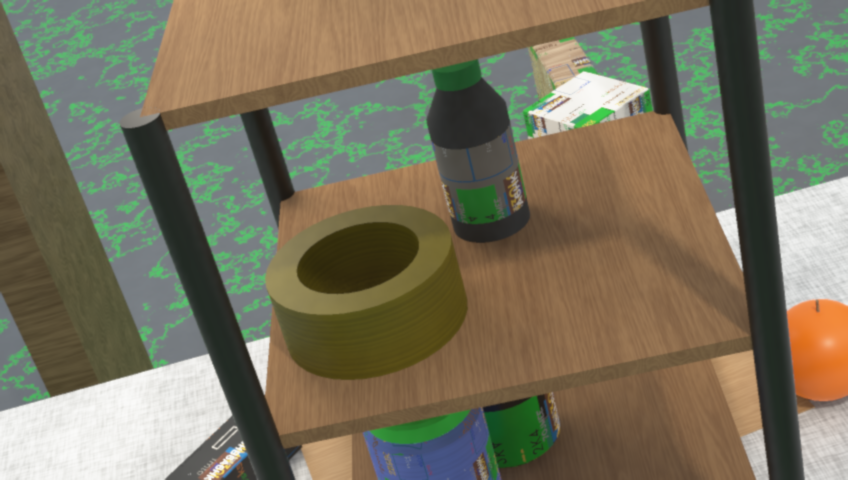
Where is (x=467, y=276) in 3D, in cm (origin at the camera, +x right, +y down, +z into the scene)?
(2.7, 2.3, 86.6)

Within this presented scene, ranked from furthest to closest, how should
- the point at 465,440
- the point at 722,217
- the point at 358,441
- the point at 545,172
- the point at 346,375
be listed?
the point at 722,217 > the point at 358,441 > the point at 545,172 > the point at 465,440 > the point at 346,375

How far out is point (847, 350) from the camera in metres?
0.975

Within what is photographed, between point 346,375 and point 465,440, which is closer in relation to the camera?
point 346,375

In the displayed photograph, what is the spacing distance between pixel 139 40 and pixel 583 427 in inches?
146.16

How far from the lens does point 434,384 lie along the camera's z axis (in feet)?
2.560

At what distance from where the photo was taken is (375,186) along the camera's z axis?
99.2 cm

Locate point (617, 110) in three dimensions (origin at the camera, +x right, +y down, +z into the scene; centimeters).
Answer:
(14.7, -9.8, 104.2)

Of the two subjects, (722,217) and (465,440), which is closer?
(465,440)

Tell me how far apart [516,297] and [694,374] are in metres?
0.282

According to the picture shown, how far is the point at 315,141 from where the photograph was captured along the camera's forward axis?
141.27 inches

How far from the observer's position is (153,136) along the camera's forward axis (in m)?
0.663

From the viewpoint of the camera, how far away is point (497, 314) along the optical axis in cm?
82.4

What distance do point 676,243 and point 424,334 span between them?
171mm

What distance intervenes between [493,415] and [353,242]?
0.200m

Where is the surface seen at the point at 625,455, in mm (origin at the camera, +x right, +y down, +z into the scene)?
(147, 157, 1002)

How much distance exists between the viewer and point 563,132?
996 millimetres

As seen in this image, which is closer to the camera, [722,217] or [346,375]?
[346,375]

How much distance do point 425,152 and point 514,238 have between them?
2.518m

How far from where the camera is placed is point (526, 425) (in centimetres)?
99.5

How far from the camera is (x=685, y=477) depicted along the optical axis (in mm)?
969

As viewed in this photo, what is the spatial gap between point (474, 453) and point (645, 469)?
16.3 centimetres

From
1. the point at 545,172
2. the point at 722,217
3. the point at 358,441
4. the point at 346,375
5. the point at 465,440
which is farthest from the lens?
the point at 722,217
